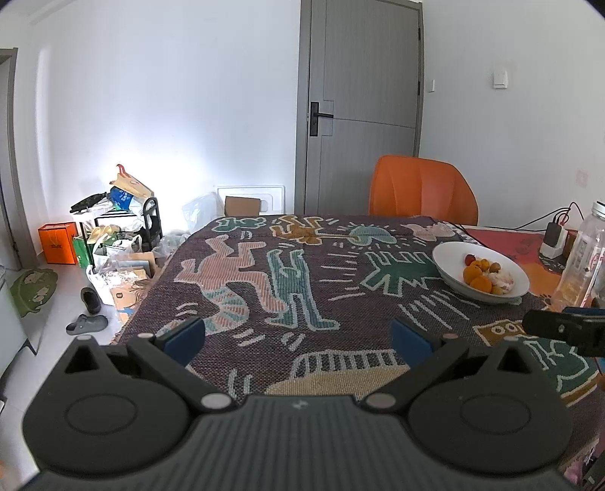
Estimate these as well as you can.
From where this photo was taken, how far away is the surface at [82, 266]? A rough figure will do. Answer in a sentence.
The camera's distance to the surface at [82, 266] comes out to 1.7 meters.

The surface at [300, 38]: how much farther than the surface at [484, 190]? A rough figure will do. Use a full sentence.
The camera's distance to the surface at [300, 38] is greater than its distance to the surface at [484, 190] by 0.3 meters.

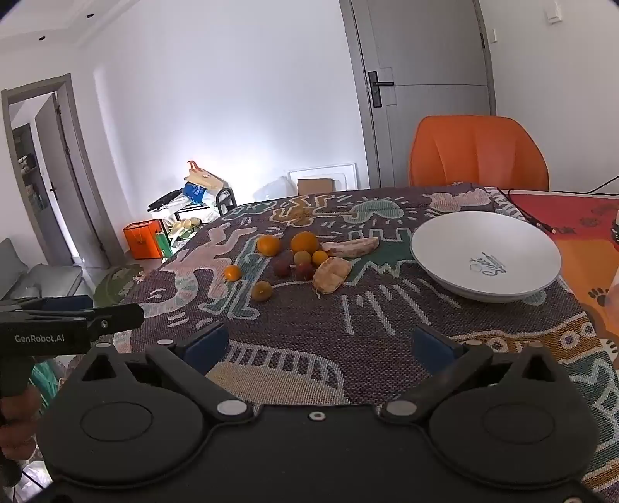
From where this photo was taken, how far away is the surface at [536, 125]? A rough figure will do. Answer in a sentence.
The camera's distance to the surface at [536, 125] comes out to 1.0 meters.

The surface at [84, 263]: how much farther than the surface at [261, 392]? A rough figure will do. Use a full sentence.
The camera's distance to the surface at [84, 263] is greater than its distance to the surface at [261, 392] by 2.3 meters.

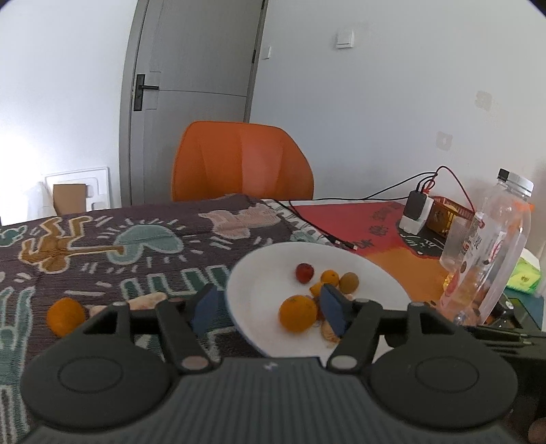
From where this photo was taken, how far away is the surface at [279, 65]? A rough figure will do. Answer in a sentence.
The camera's distance to the surface at [279, 65] comes out to 1.3 meters.

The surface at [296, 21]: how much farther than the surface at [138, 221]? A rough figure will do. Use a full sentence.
The camera's distance to the surface at [296, 21] is greater than its distance to the surface at [138, 221] by 0.7 meters.

